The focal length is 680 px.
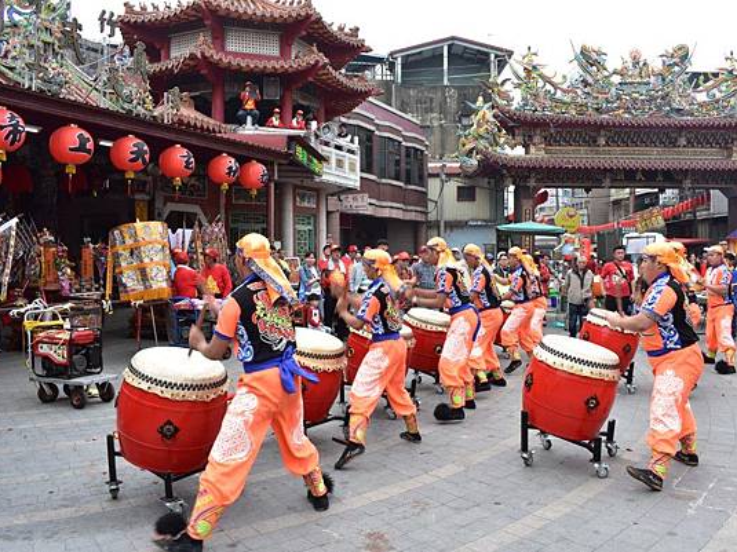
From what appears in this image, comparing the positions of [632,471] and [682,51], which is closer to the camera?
[632,471]

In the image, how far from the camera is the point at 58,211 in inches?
610

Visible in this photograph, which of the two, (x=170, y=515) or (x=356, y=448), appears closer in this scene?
(x=170, y=515)

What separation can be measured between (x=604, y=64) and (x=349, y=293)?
67.7 ft

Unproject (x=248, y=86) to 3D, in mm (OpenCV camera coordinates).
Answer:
(-3124, -4960, 17696)

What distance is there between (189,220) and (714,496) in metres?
13.2

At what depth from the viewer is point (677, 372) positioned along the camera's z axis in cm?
482

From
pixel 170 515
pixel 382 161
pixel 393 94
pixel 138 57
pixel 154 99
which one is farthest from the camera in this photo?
pixel 393 94

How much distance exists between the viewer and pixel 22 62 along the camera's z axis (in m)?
9.28

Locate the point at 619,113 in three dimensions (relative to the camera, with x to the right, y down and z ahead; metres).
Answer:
(8.62, -5.59, 23.05)

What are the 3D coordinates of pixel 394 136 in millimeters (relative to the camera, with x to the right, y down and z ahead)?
(1069, -5665, 27483)

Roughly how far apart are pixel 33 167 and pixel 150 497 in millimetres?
11228

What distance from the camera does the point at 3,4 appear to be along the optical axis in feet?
31.9

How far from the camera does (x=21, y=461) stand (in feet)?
17.2

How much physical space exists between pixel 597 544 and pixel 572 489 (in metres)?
0.93

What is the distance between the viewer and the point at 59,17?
10.5 metres

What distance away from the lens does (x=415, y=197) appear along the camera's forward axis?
29400 millimetres

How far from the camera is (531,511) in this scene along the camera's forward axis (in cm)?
435

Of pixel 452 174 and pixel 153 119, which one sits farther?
pixel 452 174

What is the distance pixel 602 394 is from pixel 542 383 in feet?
1.46

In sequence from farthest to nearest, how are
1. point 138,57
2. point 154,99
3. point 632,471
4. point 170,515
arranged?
point 154,99 > point 138,57 > point 632,471 > point 170,515

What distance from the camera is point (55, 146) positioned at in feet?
30.0

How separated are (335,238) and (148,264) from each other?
1382 centimetres
